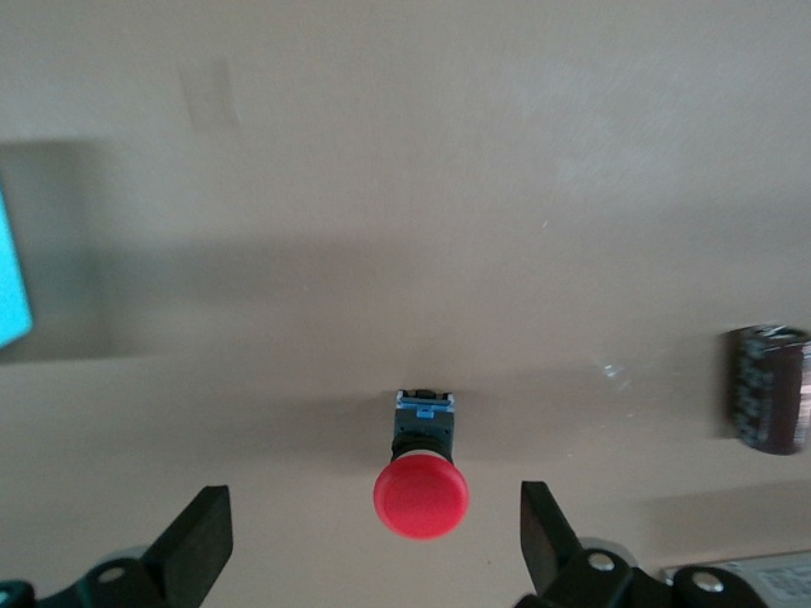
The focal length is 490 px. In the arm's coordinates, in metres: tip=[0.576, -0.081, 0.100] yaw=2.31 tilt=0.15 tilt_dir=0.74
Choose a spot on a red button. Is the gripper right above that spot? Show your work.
Red button: at (421, 498)
Where the gripper would land: (390, 380)
Gap right in the image ≈ 0.015 m
Gap up in the image ≈ -0.022 m
Image right, in the arm's axes = (cos(yaw), sin(yaw)) = (cos(2.31), sin(2.31)) = (-0.674, 0.739)
Image up, in the arm's axes = (-sin(yaw), cos(yaw)) = (-0.739, -0.674)
Move = gap right * image right + gap up * image up = 0.015 * (-0.674, 0.739) + (-0.022) * (-0.739, -0.674) = (0.006, 0.026) m
Target = tip + move = (0.576, -0.081) + (0.006, 0.026) = (0.582, -0.055) m
Length of the move = sqrt(0.006^2 + 0.026^2) = 0.027 m
Lined up (within 0.02 m)? 0.027 >= 0.02, so no
